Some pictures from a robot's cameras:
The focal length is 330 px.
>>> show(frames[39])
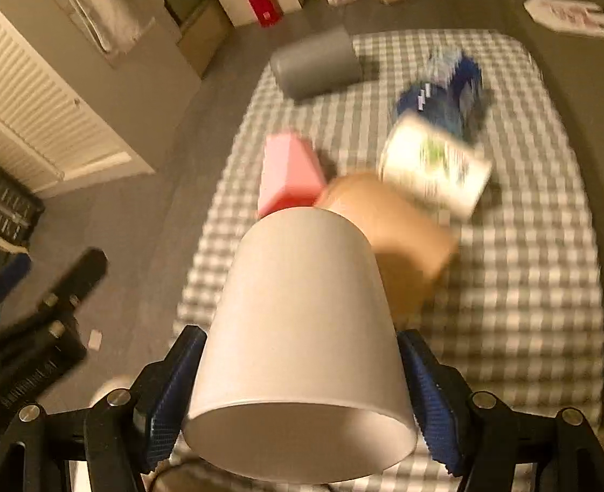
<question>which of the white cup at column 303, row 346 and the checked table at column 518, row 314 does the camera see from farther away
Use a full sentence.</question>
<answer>For the white cup at column 303, row 346 versus the checked table at column 518, row 314, the deeper object is the checked table.</answer>
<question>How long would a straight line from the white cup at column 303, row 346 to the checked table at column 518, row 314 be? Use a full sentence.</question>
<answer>The segment joining the white cup at column 303, row 346 and the checked table at column 518, row 314 has a length of 8.4 inches.</answer>
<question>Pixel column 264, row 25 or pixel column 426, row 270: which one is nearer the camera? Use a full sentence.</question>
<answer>Checking pixel column 264, row 25 against pixel column 426, row 270, the one with less depth is pixel column 426, row 270.</answer>
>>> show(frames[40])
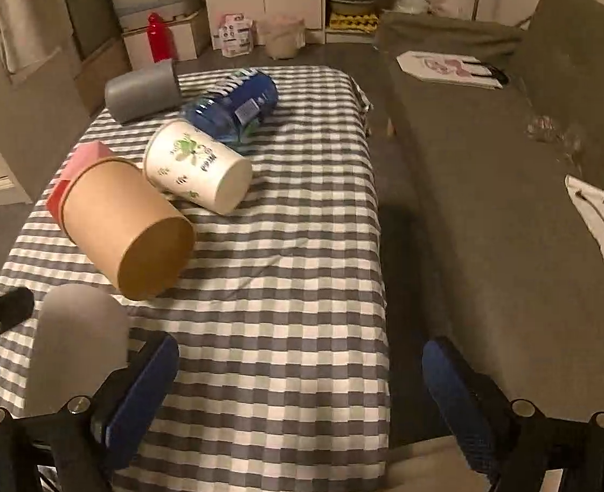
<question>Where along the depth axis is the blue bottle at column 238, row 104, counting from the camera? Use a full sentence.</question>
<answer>The distance between the lens and the blue bottle at column 238, row 104 is 12.1 inches.</answer>
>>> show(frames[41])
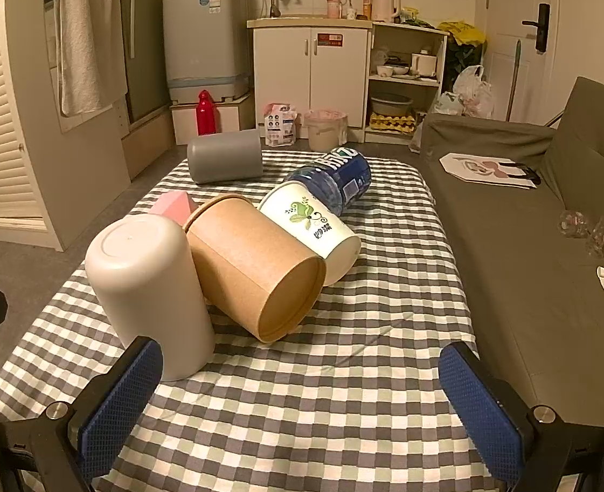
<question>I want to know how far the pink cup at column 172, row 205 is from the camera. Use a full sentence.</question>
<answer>The pink cup at column 172, row 205 appears at a camera distance of 11.4 inches.</answer>
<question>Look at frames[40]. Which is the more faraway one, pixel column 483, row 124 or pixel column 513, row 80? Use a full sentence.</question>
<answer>For pixel column 483, row 124 versus pixel column 513, row 80, the deeper object is pixel column 513, row 80.</answer>
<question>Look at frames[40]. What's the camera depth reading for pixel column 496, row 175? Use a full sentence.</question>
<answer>The z-distance from the camera to pixel column 496, row 175 is 23.6 inches.</answer>
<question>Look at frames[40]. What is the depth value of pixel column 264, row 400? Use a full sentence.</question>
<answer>Pixel column 264, row 400 has a depth from the camera of 7.6 inches.</answer>
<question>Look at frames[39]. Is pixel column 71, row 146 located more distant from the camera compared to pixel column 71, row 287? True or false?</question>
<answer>true</answer>
